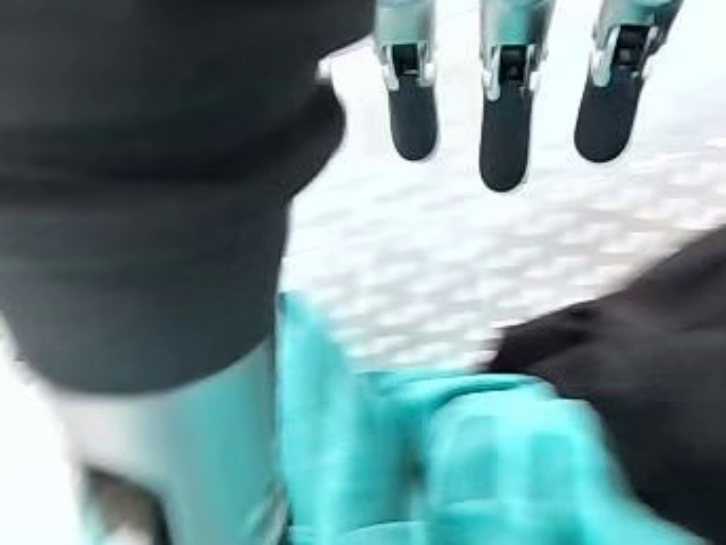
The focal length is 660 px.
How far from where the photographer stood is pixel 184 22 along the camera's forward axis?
1.92 inches

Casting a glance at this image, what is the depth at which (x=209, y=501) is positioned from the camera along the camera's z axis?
0.243 feet

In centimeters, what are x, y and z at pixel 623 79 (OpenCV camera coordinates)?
(5.8, -4.3, 14.4)

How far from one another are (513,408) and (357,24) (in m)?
0.086

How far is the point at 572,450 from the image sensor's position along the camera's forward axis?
112mm

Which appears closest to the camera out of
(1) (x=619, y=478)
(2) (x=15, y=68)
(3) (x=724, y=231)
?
(2) (x=15, y=68)

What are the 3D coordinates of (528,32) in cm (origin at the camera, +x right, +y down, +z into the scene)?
(3.7, -5.3, 14.7)

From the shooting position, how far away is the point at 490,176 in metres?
0.171

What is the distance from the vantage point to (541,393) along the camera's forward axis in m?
0.138

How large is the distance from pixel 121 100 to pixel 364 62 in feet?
0.613

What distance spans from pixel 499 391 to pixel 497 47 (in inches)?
3.08

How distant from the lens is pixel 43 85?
0.159ft

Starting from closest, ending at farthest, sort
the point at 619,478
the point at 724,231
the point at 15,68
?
the point at 15,68 → the point at 619,478 → the point at 724,231

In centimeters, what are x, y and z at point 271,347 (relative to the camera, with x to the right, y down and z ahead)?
(-1.0, 0.8, 7.3)

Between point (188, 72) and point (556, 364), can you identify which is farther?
point (556, 364)

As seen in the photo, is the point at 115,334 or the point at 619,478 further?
the point at 619,478

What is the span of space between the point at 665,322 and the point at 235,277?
13.0 centimetres

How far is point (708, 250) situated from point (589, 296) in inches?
1.39

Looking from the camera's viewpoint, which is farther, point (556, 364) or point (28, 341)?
point (556, 364)

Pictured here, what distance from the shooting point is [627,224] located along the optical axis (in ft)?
0.647

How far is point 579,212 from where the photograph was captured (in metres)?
0.201

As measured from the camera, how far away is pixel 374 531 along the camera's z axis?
0.355 feet
